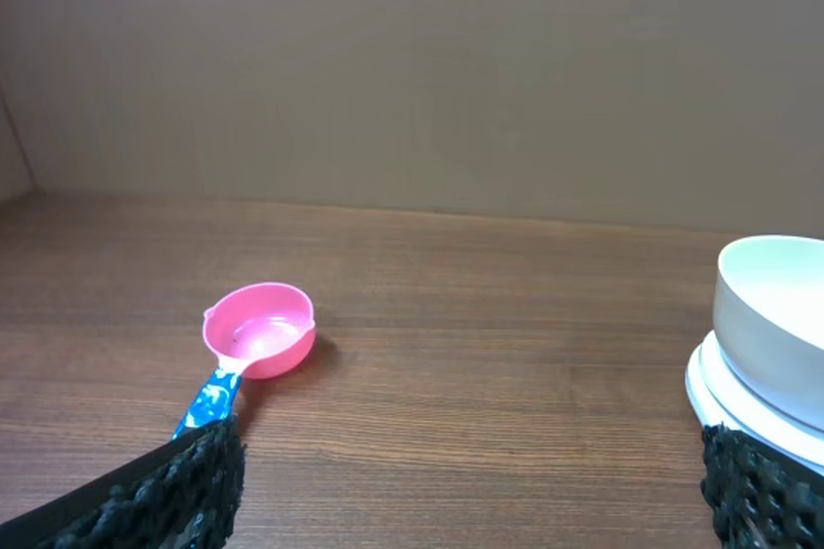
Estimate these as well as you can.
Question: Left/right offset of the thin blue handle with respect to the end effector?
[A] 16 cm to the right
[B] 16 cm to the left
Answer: [B] 16 cm to the left

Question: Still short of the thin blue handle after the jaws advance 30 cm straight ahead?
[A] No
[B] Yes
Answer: [A] No

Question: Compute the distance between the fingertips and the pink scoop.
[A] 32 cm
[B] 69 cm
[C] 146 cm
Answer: [A] 32 cm

